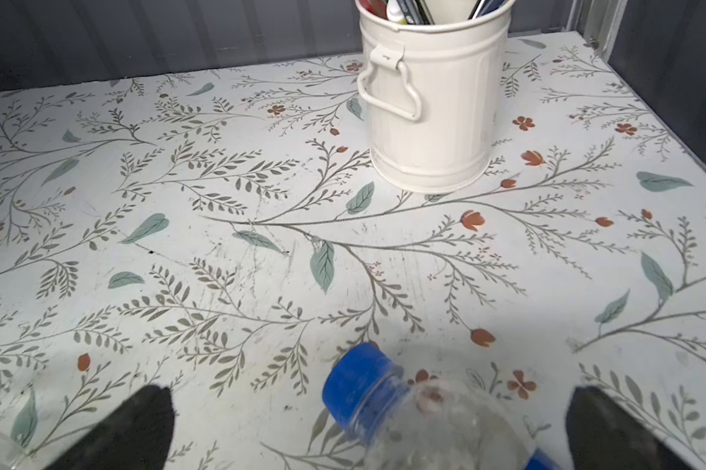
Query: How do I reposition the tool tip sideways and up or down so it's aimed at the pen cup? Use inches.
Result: 1.4 right, 1.3 up
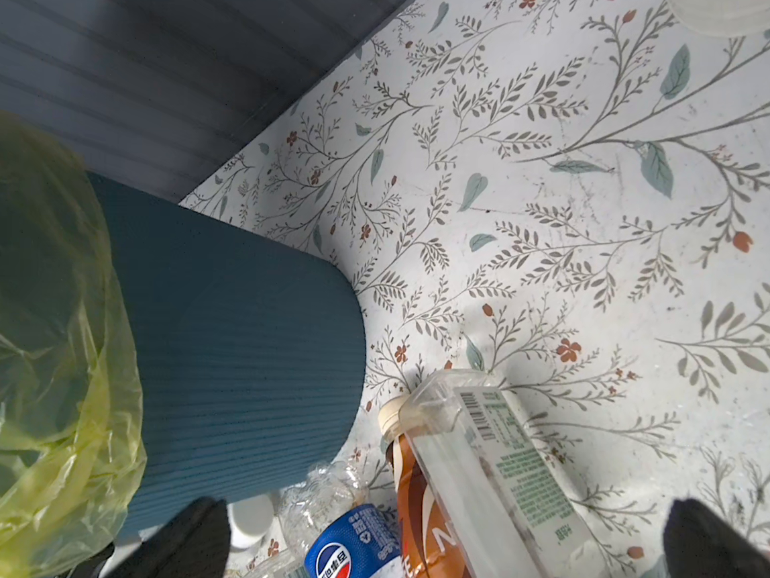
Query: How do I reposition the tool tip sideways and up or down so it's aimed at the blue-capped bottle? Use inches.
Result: 2.7 left, 7.5 down
